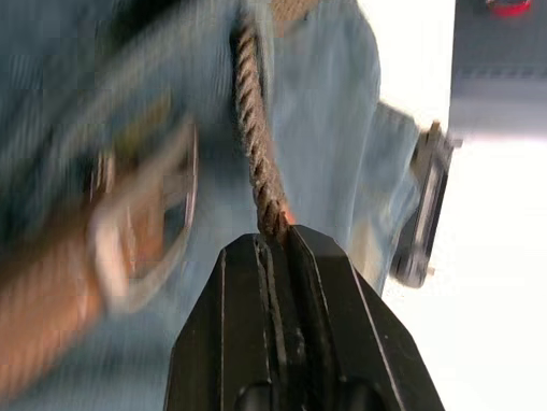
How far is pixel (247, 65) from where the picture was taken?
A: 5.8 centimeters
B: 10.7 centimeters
B
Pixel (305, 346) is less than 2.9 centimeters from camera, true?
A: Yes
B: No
B
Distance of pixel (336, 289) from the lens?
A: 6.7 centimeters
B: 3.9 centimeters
A
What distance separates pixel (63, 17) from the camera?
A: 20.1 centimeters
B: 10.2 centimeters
B
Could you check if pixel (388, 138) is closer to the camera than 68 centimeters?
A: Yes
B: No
A
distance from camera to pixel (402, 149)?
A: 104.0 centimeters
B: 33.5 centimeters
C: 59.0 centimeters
B
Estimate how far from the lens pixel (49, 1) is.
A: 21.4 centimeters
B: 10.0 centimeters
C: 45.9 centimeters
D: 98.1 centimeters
B
